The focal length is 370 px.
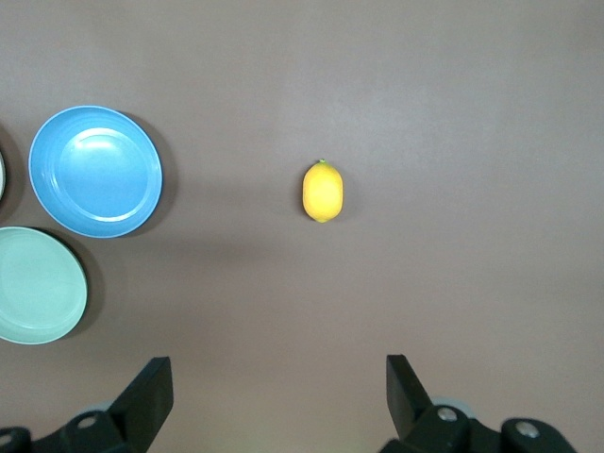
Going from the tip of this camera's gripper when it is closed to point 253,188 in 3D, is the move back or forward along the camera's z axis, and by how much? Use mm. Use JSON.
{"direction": "forward", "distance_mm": 411}

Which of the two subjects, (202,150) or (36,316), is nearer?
(202,150)

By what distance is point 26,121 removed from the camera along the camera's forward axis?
21.78 inches

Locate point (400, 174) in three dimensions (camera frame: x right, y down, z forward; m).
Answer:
(0.150, -0.084, 0.571)

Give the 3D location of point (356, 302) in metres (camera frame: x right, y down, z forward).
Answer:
(0.087, 0.125, 0.611)

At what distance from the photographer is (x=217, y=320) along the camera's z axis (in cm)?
61.7

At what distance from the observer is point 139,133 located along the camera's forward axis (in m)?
0.539

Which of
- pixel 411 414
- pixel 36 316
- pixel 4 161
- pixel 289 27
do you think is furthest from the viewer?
pixel 36 316

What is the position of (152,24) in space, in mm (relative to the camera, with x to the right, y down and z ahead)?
(-222, -298, 528)

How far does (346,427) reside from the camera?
656 mm

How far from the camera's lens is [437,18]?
20.74 inches

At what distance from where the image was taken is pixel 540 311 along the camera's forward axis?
615 mm

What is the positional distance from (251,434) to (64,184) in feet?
1.740

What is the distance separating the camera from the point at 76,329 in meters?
0.620

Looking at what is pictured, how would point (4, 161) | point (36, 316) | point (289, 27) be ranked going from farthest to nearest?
1. point (36, 316)
2. point (4, 161)
3. point (289, 27)

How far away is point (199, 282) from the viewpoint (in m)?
0.604

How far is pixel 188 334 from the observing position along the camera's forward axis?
2.040 ft

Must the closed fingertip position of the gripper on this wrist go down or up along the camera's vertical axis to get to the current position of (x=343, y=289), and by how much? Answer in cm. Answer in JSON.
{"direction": "down", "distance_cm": 4.2}

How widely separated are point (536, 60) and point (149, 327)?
29.29 inches

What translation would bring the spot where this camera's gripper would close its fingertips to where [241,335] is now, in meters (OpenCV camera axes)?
(-0.097, 0.124, 0.459)

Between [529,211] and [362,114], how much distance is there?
1.023 ft

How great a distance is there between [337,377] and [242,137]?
435 mm

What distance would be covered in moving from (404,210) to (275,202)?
0.206 meters

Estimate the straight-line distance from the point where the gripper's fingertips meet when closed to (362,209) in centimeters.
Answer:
44.0

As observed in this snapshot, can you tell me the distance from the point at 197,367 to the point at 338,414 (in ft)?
0.866

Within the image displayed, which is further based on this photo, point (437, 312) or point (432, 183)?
point (437, 312)

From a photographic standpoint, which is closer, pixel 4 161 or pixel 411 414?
pixel 411 414
